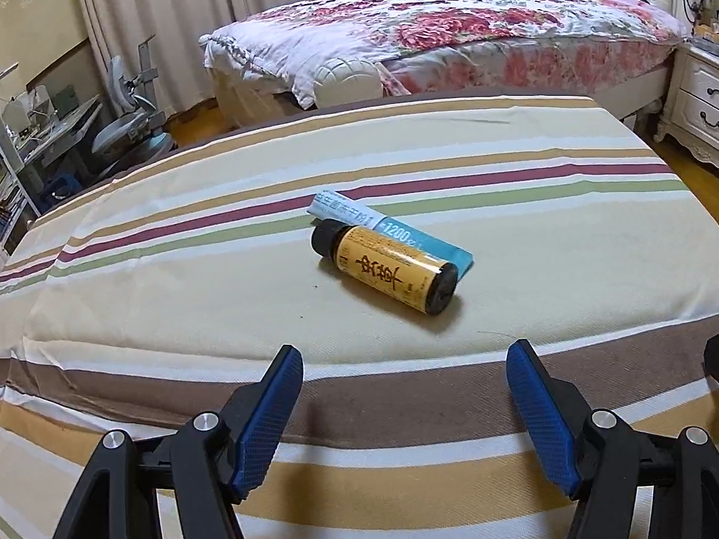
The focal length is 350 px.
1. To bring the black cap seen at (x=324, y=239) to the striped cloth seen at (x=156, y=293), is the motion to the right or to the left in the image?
Left
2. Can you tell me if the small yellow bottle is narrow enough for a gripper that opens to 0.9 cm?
No
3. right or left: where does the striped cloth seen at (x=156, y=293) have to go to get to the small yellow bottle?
Right
